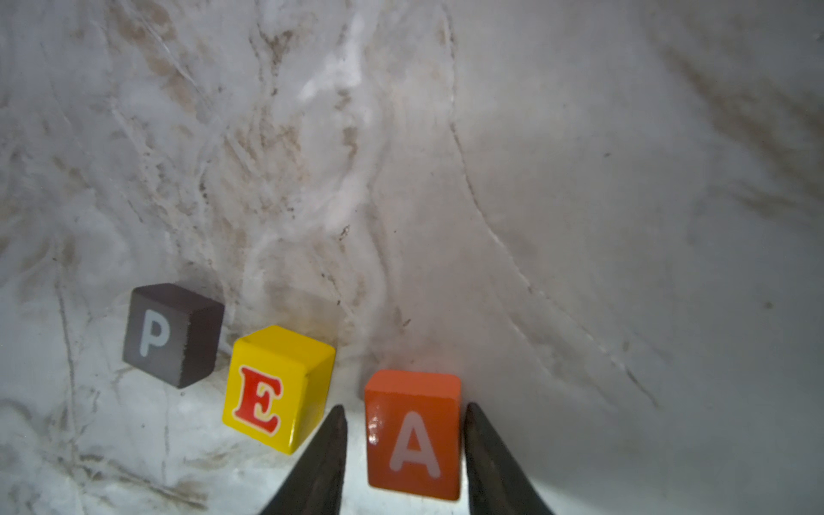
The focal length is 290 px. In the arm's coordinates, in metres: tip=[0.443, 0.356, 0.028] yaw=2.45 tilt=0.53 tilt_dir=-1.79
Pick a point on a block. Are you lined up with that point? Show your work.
Block: at (413, 434)
Spot straight below the gripper: (407, 420)
Offset right in the image ≈ 0.003 m
Offset up in the image ≈ 0.001 m
Image right, in the arm's axes = (cos(yaw), sin(yaw)) = (cos(2.45), sin(2.45)) = (-0.770, 0.638)
Image up, in the arm's axes = (-sin(yaw), cos(yaw)) = (-0.638, -0.770)
Move = offset right * image right + offset up * image up = 0.003 * (-0.770, 0.638) + 0.001 * (-0.638, -0.770) = (-0.003, 0.001) m
New position = tip + move = (0.443, 0.356) + (-0.003, 0.001) = (0.440, 0.357) m
Distance to move = sqrt((-0.003)^2 + 0.001^2) = 0.003 m
Lined up (within 0.02 m)? 0.003 < 0.02, so yes
